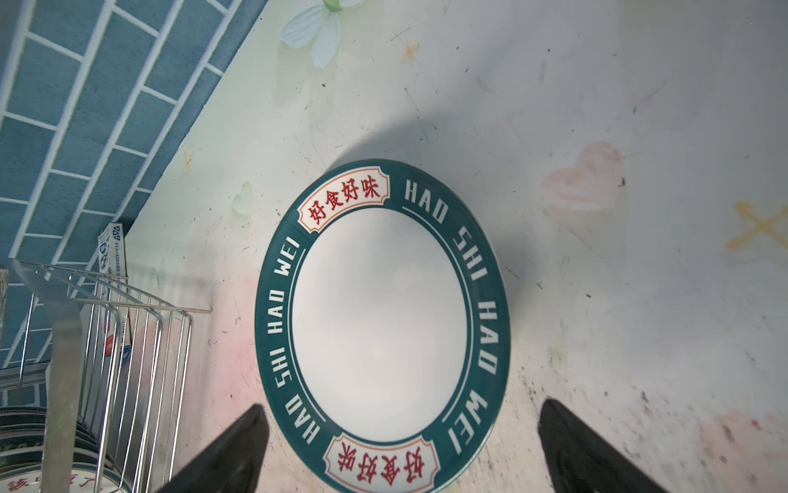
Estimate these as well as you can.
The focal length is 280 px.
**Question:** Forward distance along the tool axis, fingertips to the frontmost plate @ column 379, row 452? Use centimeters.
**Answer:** 3.0 cm

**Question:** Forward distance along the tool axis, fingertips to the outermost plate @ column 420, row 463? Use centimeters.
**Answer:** 2.0 cm

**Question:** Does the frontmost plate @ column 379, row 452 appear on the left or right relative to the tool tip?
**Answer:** left

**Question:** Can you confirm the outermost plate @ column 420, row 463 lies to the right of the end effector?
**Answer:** yes

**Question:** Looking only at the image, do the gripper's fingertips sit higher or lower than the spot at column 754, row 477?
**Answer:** higher

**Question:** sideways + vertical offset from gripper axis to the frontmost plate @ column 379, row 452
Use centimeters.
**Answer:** left 1.1 cm / down 7.2 cm

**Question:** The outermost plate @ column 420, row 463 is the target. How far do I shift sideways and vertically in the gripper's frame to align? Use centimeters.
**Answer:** right 1.1 cm / down 6.2 cm

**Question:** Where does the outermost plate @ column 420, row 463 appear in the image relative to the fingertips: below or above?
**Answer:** below

